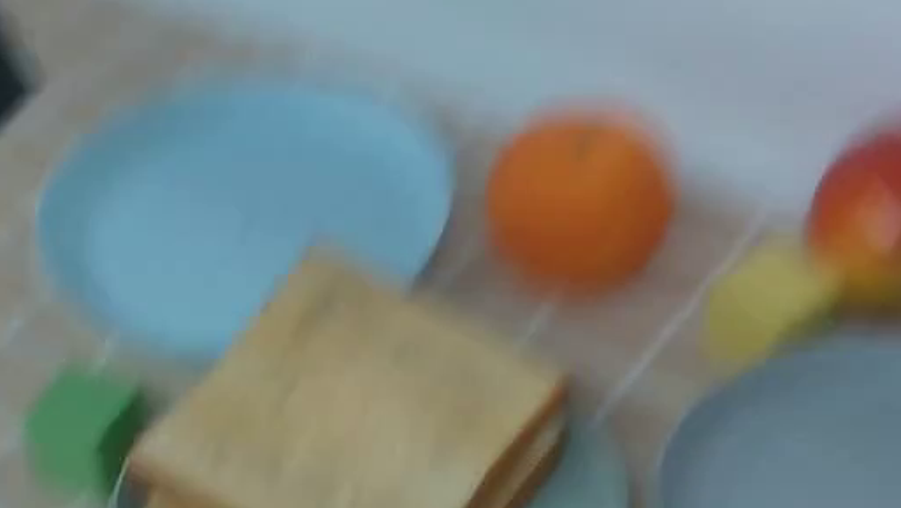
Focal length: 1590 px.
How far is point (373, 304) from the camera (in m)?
0.59
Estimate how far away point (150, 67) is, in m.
0.82
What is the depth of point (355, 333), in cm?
58.7
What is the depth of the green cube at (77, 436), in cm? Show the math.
Real size ≈ 4.8 cm
Endpoints: (53, 485), (108, 375)
Apparent size = √((108 - 53)² + (485 - 375)²) = 123 px
Distance from the camera = focal length × real size / apparent size = 1590 × 4.8 / 123 = 62.0 cm
